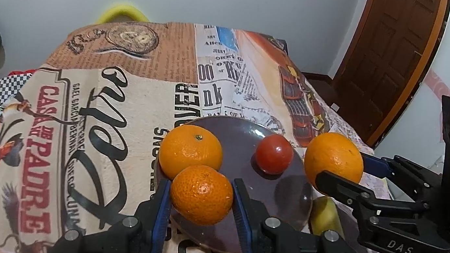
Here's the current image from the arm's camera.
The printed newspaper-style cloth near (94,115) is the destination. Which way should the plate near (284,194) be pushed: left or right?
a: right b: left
b: left
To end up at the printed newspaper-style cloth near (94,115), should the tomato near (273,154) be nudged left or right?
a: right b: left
b: left
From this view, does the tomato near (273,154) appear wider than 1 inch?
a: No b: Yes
b: Yes
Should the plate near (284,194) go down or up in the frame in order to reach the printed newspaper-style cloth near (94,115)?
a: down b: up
b: up
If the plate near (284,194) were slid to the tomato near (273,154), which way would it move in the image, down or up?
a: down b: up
b: up
